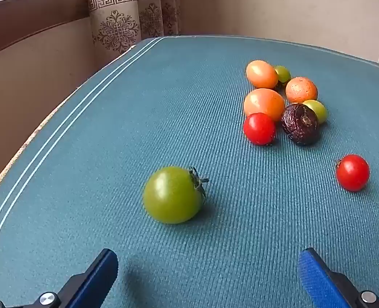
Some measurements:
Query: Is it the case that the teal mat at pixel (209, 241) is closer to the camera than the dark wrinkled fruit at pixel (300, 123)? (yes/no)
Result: Yes.
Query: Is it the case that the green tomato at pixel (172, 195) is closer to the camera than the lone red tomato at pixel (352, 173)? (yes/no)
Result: Yes.
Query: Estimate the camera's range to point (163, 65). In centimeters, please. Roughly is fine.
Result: I'd estimate 34 cm.
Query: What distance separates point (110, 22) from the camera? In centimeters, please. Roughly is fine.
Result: It's roughly 57 cm from the lens.
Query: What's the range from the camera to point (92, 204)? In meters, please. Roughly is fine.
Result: I'd say 0.15 m.
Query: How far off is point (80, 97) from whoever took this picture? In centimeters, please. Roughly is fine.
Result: I'd say 28 cm.
